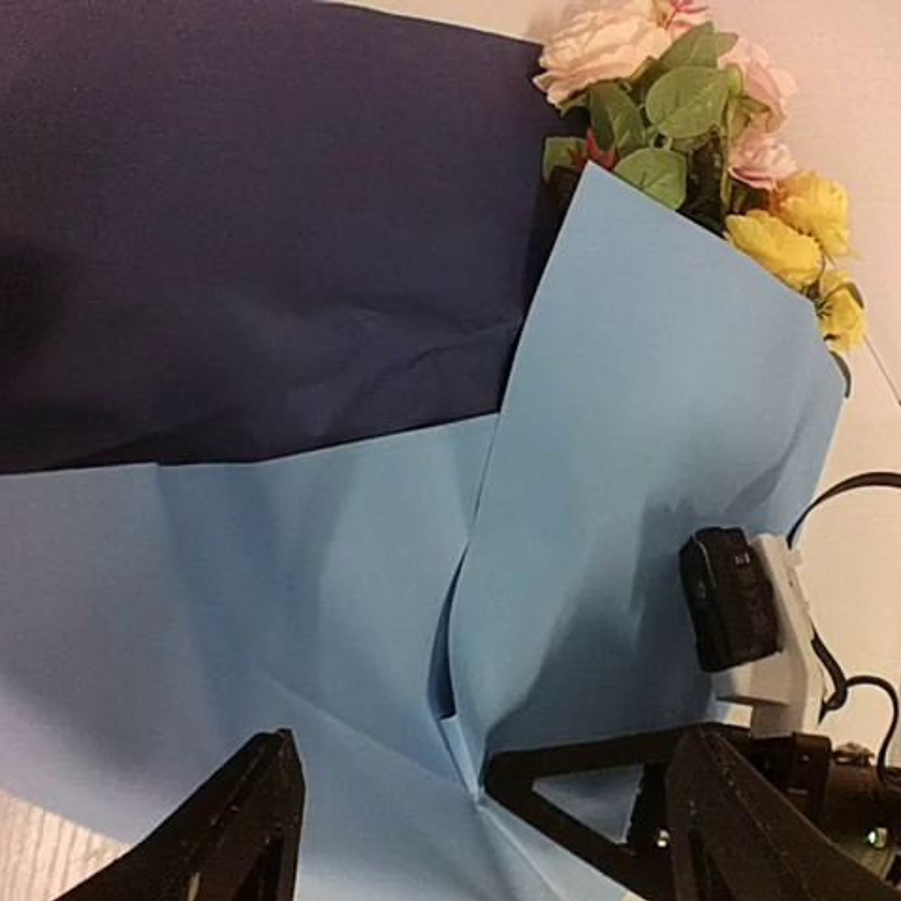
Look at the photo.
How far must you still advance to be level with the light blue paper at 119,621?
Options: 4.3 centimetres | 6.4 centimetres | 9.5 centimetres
4.3 centimetres
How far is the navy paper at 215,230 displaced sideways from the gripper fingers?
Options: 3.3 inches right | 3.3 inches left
3.3 inches left
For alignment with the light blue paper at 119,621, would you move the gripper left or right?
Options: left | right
left
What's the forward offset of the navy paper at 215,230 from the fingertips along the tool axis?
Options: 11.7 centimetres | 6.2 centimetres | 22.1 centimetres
11.7 centimetres
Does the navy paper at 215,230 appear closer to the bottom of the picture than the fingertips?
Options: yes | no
no
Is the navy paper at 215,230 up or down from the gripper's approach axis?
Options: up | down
up
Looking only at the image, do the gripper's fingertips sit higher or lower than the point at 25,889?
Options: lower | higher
higher
